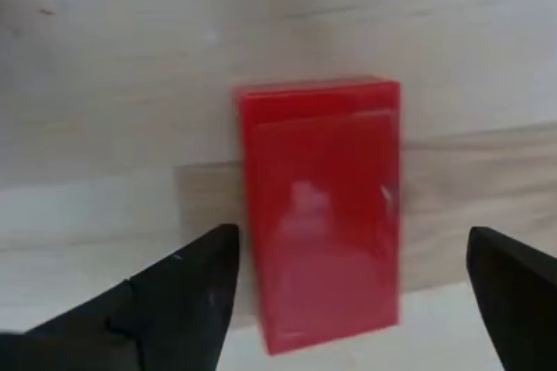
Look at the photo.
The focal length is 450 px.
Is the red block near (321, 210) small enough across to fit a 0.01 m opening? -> Nope
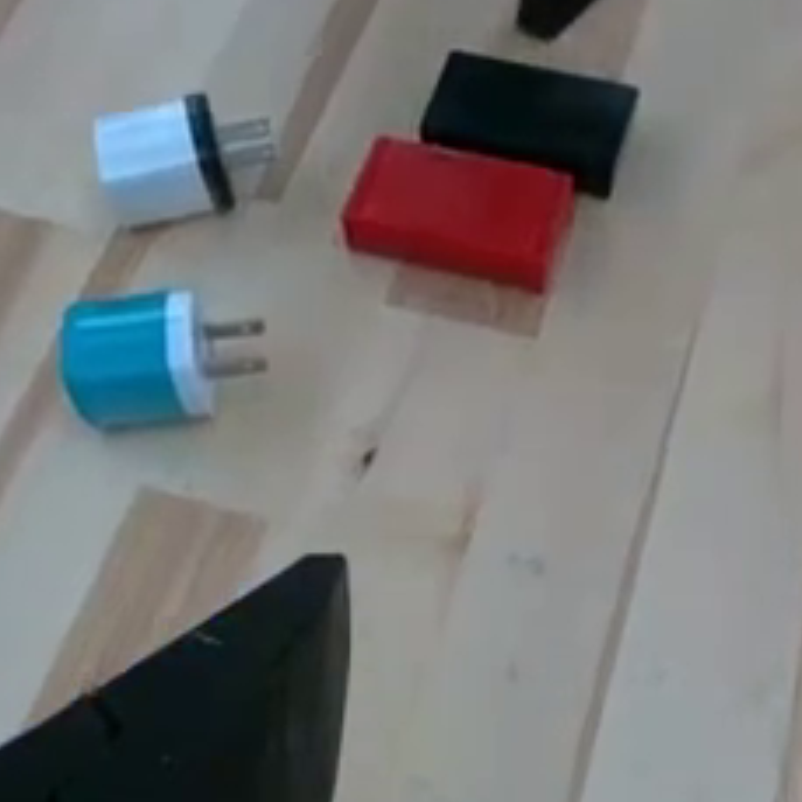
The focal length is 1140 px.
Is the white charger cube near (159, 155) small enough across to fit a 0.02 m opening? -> Nope
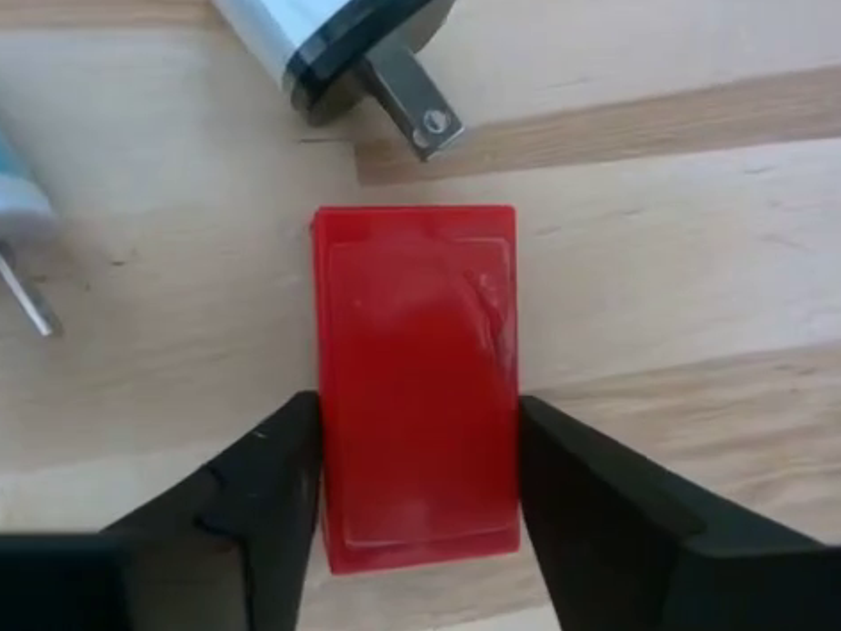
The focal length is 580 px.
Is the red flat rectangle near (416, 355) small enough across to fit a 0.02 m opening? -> Nope
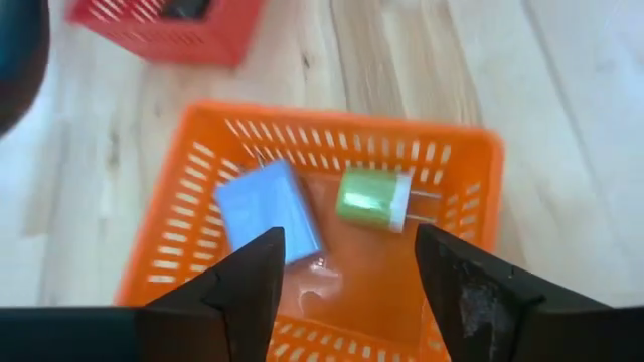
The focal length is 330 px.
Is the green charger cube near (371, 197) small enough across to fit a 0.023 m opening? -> Nope
